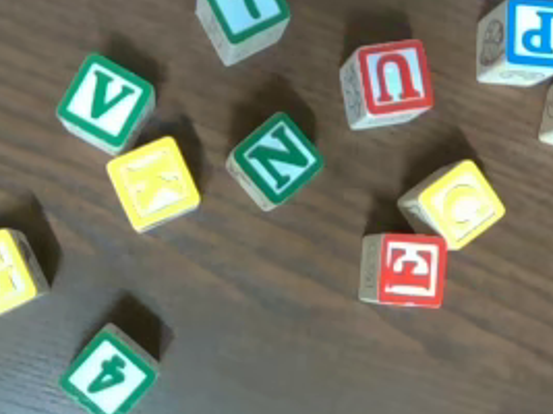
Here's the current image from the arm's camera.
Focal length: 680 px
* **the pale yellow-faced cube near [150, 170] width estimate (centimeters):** 2.9
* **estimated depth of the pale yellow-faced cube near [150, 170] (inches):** 10.8
